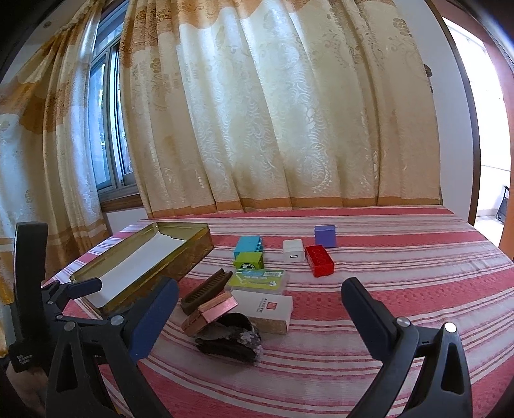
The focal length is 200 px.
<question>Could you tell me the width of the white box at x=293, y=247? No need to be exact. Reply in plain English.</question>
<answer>Something like 0.04 meters.</answer>
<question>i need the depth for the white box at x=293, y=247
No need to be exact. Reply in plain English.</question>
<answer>It's about 0.34 meters away.</answer>
